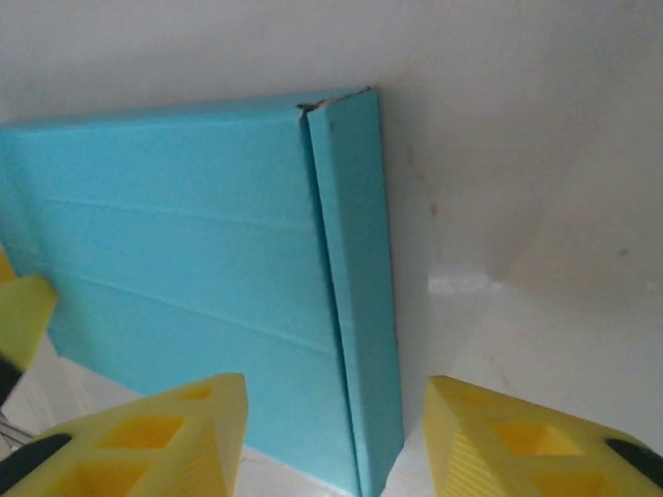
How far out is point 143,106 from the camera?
0.488 feet

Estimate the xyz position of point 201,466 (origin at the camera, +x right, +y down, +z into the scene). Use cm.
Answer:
(-2.1, 3.5, 6.5)

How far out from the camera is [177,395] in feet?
0.258

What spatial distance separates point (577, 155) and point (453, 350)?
66 mm

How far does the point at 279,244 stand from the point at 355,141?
3.2 centimetres

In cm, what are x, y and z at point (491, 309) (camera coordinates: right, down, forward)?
(4.5, 1.7, 11.2)

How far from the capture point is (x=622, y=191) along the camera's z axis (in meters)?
0.085

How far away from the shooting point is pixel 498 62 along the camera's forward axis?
0.283 feet

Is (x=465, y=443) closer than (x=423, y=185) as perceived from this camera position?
Yes

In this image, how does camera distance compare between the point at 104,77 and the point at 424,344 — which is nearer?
the point at 424,344

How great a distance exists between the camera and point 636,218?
3.37 inches

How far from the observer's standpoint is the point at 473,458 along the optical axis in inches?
2.51

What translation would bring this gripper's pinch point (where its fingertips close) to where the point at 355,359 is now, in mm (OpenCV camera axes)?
(6, -3, 18)

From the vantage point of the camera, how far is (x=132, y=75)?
0.476 feet

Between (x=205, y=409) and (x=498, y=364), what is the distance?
8.5cm

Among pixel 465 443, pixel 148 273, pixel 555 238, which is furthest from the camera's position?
pixel 148 273

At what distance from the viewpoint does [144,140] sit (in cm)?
11.6

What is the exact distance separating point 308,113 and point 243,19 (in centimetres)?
4.8

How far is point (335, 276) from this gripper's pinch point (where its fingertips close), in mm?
28

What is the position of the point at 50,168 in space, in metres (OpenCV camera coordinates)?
(-0.104, -0.030, 0.150)

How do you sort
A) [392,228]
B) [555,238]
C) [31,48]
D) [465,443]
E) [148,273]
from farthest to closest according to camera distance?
[31,48]
[148,273]
[392,228]
[555,238]
[465,443]

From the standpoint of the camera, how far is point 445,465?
0.258ft

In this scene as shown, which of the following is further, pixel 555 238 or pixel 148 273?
pixel 148 273

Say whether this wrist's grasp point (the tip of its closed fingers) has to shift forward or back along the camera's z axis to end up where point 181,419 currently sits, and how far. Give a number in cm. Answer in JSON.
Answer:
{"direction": "back", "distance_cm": 2.4}

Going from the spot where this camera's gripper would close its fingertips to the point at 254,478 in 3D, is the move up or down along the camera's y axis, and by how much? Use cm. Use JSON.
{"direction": "down", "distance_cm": 10.1}

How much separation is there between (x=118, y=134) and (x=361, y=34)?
76mm

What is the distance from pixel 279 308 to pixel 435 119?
6.5 cm
